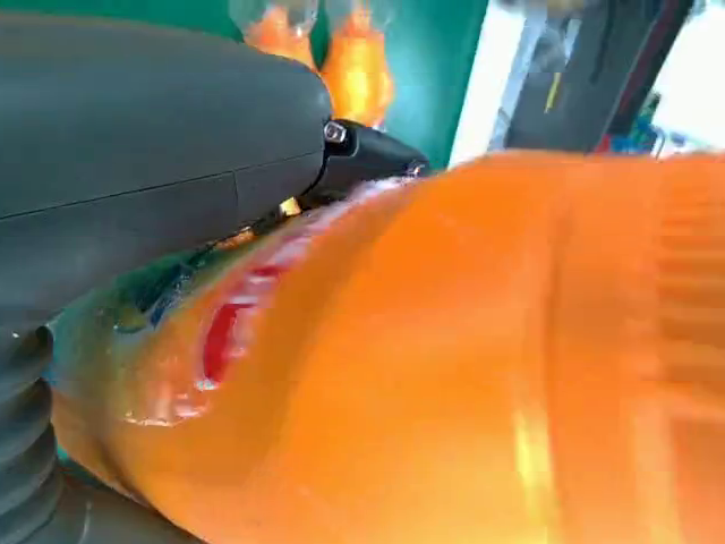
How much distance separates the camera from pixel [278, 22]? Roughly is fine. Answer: Roughly 36 centimetres.
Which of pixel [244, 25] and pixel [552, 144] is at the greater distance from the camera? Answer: Pixel [552, 144].
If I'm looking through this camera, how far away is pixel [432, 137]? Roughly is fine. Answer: Roughly 76 centimetres.
